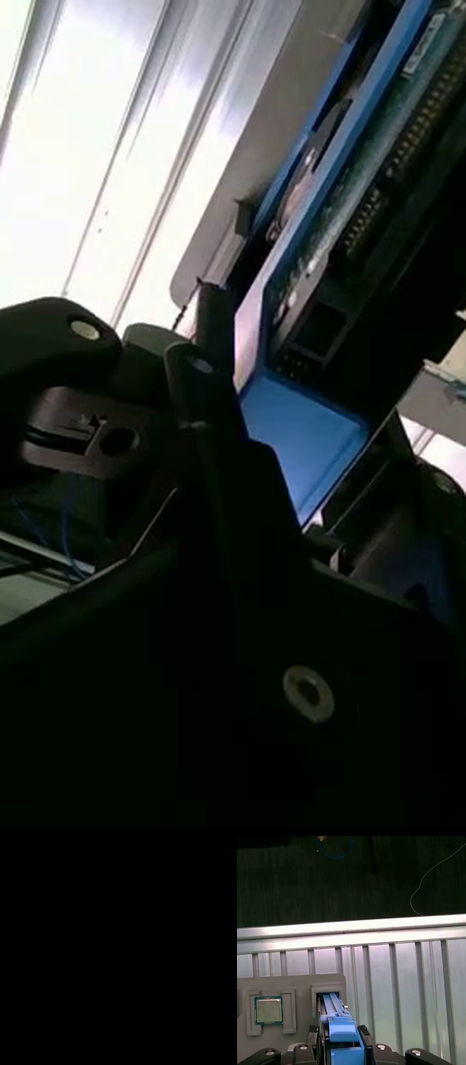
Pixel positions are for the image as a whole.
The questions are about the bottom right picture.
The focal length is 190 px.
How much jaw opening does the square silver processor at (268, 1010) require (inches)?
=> The square silver processor at (268, 1010): about 1.4 in.
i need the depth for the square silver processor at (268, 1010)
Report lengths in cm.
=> It's 24.6 cm away.
